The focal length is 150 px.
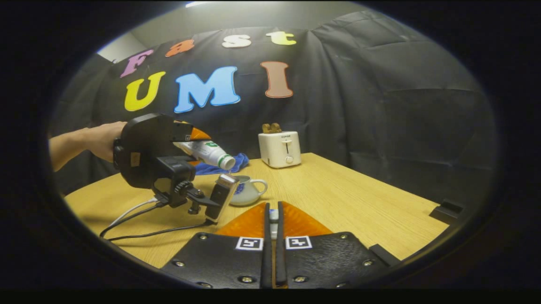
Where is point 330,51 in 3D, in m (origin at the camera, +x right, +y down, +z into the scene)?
(0.360, -0.660, 0.628)

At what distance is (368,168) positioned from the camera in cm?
59.2

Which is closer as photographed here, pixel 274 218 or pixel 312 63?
pixel 274 218

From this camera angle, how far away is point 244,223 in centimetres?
9.6

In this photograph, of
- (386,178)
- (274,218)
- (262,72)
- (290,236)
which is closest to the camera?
(290,236)

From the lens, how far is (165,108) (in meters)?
0.64

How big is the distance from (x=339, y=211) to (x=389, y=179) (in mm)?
504

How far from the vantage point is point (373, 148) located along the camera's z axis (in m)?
0.57

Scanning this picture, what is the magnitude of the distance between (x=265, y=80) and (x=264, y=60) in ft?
0.49

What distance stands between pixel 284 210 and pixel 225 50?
0.95m

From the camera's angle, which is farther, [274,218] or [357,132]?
[357,132]

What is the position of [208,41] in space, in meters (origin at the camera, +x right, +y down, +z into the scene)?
(-0.379, -0.784, 0.621)

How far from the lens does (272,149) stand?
55.9cm

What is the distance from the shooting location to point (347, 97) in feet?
2.07

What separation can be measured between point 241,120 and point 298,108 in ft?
1.04

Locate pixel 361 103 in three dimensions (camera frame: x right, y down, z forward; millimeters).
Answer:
(436, -257, 580)

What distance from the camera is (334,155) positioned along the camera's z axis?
73.6cm

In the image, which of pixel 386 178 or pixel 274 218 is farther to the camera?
pixel 386 178

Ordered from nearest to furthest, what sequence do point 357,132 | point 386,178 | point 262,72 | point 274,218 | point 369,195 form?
point 274,218, point 369,195, point 386,178, point 357,132, point 262,72

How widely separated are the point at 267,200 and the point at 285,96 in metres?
0.65

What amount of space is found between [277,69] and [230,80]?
27.3cm

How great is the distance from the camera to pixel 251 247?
0.205 ft

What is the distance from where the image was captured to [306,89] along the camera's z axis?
0.76 m
